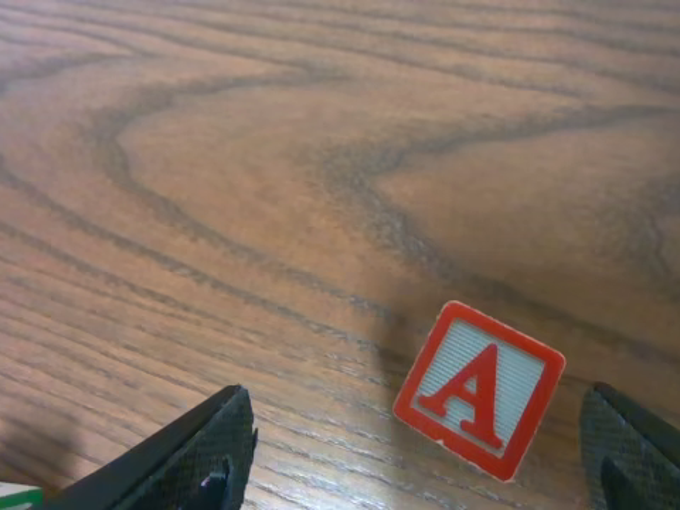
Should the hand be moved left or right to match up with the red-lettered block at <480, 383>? right
